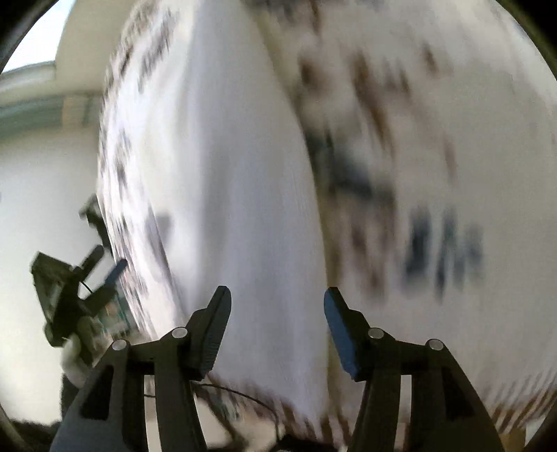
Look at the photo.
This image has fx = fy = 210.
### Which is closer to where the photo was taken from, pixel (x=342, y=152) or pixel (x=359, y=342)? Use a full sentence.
Between pixel (x=359, y=342) and pixel (x=342, y=152), the nearer to the camera turns out to be pixel (x=359, y=342).

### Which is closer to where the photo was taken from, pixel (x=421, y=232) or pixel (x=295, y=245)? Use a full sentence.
Between pixel (x=295, y=245) and pixel (x=421, y=232), the nearer to the camera turns out to be pixel (x=421, y=232).

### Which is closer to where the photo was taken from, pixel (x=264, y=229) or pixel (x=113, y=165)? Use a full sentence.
Between pixel (x=113, y=165) and pixel (x=264, y=229), the nearer to the camera turns out to be pixel (x=264, y=229).

